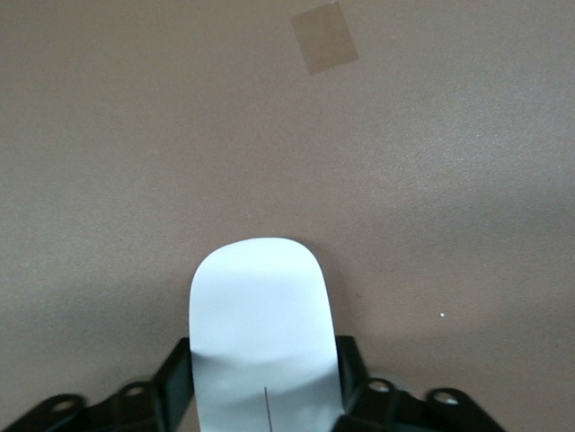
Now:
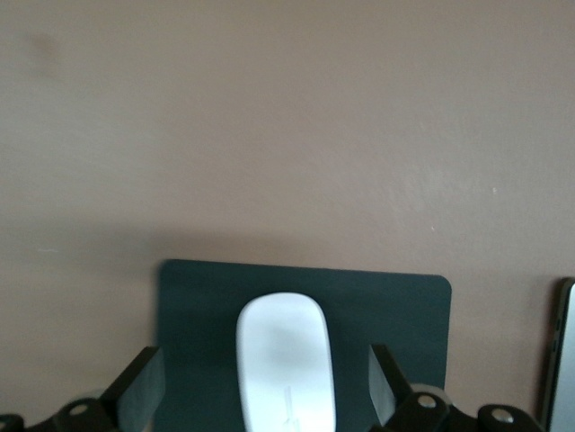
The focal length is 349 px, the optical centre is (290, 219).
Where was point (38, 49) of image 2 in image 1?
[362, 34]
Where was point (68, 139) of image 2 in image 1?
[451, 143]
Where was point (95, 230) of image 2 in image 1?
[544, 265]
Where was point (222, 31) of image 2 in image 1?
out of view
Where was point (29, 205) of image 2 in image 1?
[428, 264]
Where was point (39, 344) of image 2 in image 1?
out of view
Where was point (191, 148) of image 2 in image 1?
out of view
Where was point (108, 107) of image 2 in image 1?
[494, 75]
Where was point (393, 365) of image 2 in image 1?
on the gripper
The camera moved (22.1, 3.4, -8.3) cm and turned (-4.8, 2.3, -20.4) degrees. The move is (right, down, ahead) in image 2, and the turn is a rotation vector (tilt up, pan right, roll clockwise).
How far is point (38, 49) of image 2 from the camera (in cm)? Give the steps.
Same point in image 1: (362, 34)
Lens distortion: small
Corrected for the turn = (362, 34) rotated by (4.8, -2.3, 20.4) degrees = (418, 34)
Disparity in x = 418 − 38 = 380 px
Pixels from centre = 418 − 290 = 128 px
Depth = (focal length × move right − pixels from centre × move ahead) / disparity = (349 × 22.1 − 128 × (-8.3)) / 380 = (7712.9 − (-1062.4)) / 380 = 8775.3 / 380 = 23.1 cm
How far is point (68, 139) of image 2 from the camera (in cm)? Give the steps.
Same point in image 1: (451, 143)
Lens distortion: small
Corrected for the turn = (451, 143) rotated by (4.8, -2.3, 20.4) degrees = (458, 173)
Disparity in x = 458 − 68 = 390 px
Pixels from centre = 458 − 290 = 168 px
Depth = (focal length × move right − pixels from centre × move ahead) / disparity = (349 × 22.1 − 168 × (-8.3)) / 390 = (7712.9 − (-1394.4)) / 390 = 9107.3 / 390 = 23.4 cm
